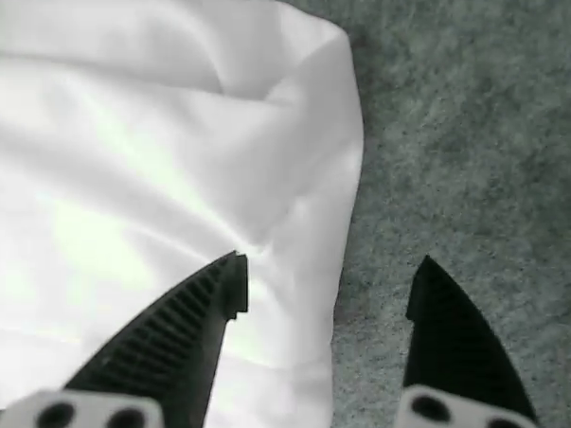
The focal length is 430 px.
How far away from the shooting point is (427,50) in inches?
4.77

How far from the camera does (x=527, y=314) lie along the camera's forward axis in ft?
0.565

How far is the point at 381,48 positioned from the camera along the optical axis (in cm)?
12.1

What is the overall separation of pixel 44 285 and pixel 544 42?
189 millimetres

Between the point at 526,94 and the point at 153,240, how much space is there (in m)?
0.130

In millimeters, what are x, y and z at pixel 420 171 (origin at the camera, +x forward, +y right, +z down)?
(141, 44, -14)

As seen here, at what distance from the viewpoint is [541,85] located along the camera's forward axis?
0.126 metres

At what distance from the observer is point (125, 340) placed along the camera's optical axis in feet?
0.303

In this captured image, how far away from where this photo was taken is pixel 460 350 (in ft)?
0.299

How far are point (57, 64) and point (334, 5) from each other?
0.082 meters

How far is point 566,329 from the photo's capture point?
0.579 ft

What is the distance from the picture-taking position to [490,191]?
5.69 inches

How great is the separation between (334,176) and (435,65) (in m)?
0.043

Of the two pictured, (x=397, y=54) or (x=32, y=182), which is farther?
(x=32, y=182)

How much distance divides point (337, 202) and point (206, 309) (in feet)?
0.195

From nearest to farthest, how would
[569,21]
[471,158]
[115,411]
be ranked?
[115,411], [569,21], [471,158]

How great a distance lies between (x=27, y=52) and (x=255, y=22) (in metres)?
0.067

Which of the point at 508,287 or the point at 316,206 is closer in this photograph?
the point at 316,206

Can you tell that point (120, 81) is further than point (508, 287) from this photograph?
No

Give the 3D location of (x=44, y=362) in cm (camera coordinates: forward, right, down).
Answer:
(19.0, -10.7, 6.6)

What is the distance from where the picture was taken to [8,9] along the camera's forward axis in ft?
0.382

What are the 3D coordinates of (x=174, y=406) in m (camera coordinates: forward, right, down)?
(0.078, -0.020, 0.035)

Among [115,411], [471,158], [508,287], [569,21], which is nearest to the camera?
[115,411]
